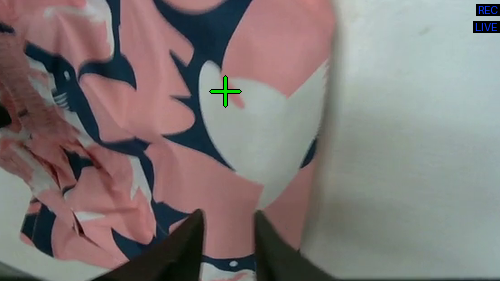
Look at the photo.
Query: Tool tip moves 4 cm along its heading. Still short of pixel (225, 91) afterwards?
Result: yes
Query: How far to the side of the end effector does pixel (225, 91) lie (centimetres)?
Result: left 0.3 cm
